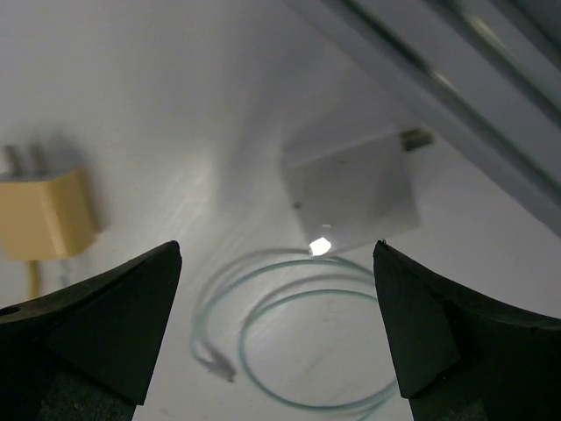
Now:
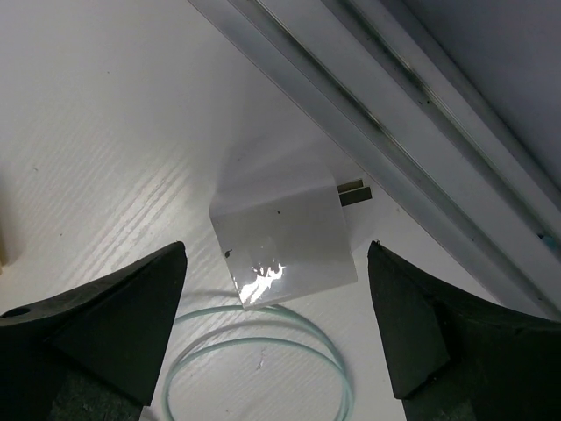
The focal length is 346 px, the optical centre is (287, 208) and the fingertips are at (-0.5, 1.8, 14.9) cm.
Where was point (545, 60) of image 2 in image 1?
out of view
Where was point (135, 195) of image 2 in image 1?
[204, 160]
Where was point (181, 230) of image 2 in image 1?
[252, 187]
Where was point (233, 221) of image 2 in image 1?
[300, 175]
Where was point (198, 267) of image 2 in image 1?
[267, 223]
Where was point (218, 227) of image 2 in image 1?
[286, 182]
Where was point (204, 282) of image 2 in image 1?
[273, 238]
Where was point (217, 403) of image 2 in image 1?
[289, 355]
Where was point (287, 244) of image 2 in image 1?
[352, 193]
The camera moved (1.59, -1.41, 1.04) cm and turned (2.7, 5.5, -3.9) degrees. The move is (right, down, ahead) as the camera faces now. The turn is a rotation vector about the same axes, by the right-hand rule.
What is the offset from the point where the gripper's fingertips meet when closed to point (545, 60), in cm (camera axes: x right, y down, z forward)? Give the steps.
In image 1: out of view, so can't triangulate
Estimated depth ~ 14.6 cm
Right of the camera ~ 11.1 cm
Down from the camera ~ -6.4 cm
Offset = (right, down, depth) - fingertips = (11.1, -6.4, 14.6) - (-0.5, 1.8, 14.9) = (11.6, -8.2, -0.3) cm
Between the fingers? no
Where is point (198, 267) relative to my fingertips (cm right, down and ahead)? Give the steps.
In image 1: (267, 223)
Lens distortion: small
With the camera's turn undone = (267, 223) rotated by (-2.7, -5.5, 3.9) degrees = (232, 237)
Disparity in x = 232 - 198 = 34 px
Pixels from centre = 232 - 287 = -55 px
Depth = (focal length * move right - pixels from centre * move ahead) / disparity = (346 * 1.59 - (-55) * 1.04) / 34 = (550.14 - (-57.2)) / 34 = 607.34 / 34 = 17.9 cm
Right of the camera = (x - centre x) * depth / focal length = (198 - 287) * 17.9 / 346 = -4.6 cm
Down from the camera = (y - centre y) * depth / focal length = (267 - 208) * 17.9 / 346 = 3.1 cm
Offset = (right, down, depth) - fingertips = (-4.6, 3.1, 17.9) - (-0.5, 1.8, 14.9) = (-4.1, 1.3, 3.0) cm
Between the fingers? no
